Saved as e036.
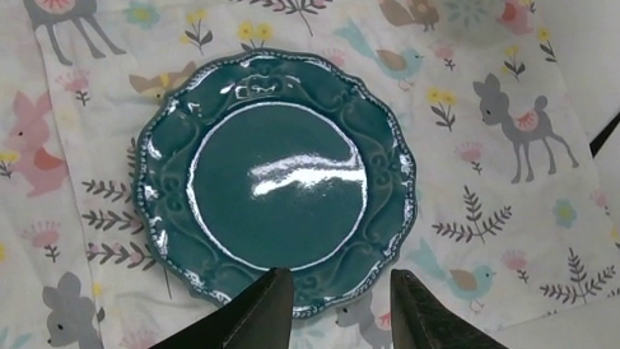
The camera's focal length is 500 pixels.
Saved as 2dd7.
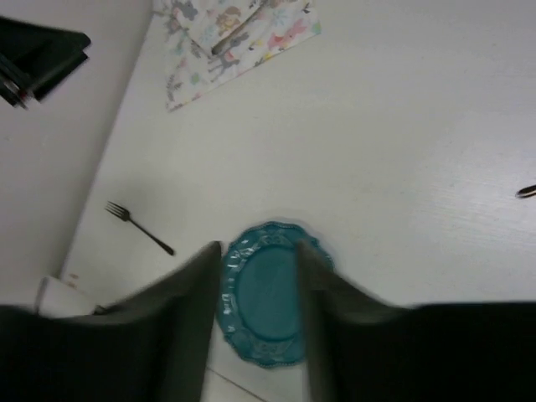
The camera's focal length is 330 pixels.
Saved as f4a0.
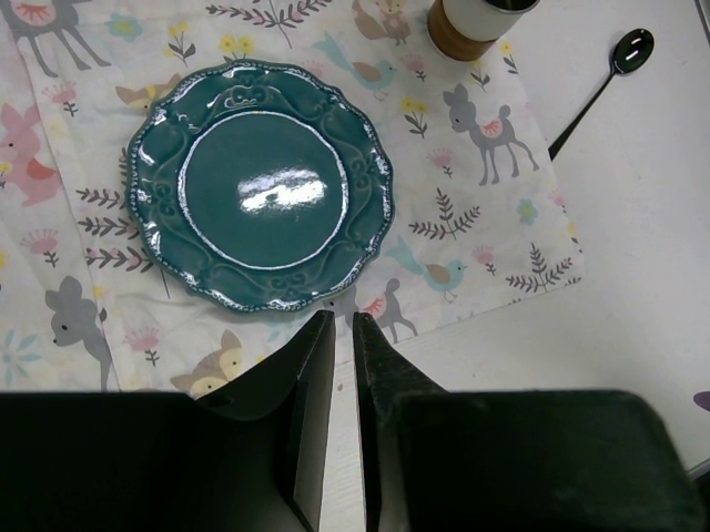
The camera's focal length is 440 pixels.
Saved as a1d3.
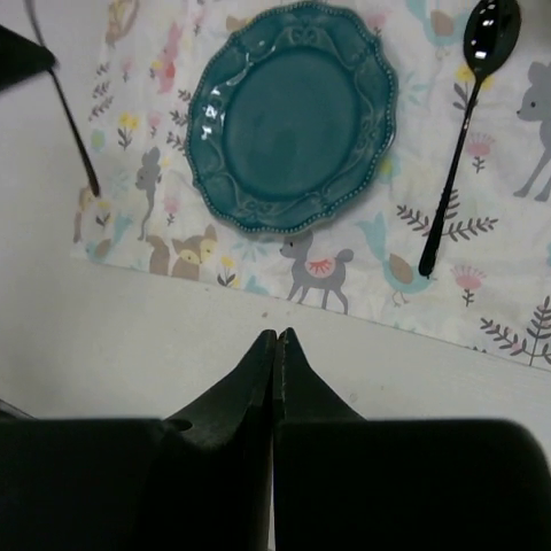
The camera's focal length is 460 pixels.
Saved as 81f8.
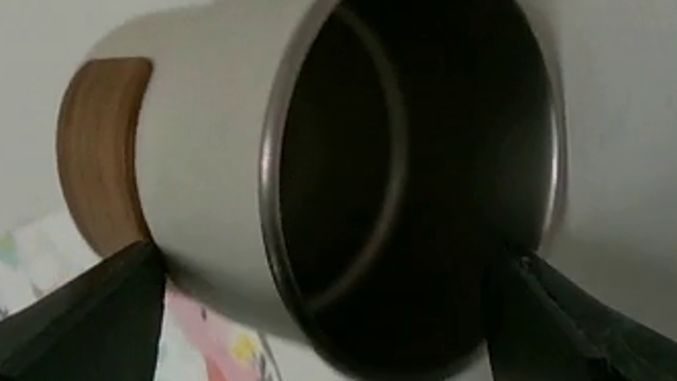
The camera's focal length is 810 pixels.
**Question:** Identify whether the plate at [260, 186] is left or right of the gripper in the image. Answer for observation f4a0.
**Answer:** left

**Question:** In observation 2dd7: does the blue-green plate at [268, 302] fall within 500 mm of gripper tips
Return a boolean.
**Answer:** true

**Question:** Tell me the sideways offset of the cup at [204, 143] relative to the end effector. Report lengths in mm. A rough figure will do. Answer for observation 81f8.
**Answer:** 18 mm left

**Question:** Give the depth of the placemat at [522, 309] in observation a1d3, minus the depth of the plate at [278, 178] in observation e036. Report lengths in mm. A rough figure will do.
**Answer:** -56 mm

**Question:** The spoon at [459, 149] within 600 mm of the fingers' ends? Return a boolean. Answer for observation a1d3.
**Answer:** true

